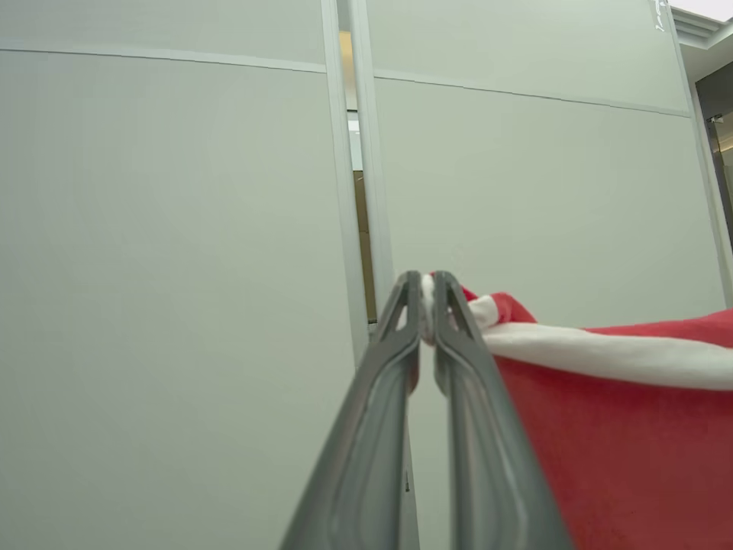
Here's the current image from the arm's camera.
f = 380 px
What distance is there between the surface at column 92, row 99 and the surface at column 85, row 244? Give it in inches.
About 9.4 in.
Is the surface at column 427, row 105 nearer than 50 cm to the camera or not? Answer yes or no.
no
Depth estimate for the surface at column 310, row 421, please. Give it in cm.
I'd say 63.7 cm.
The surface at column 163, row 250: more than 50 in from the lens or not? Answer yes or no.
no
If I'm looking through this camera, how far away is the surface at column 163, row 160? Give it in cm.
Roughly 64.4 cm.
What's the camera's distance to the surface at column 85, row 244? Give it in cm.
It's 60.7 cm away.
